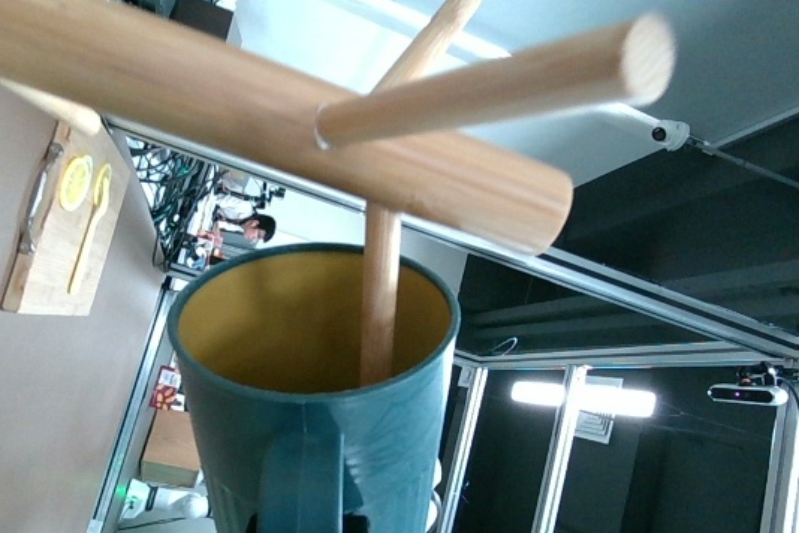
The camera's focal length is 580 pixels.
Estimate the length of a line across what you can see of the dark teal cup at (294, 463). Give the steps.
True span ≈ 6.4 cm
Opposite edges: (207, 485), (440, 428)
Apparent span = √((440 − 207)² + (485 − 428)²) = 240 px
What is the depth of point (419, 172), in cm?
13.7
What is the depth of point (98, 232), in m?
0.80
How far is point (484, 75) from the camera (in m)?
0.09
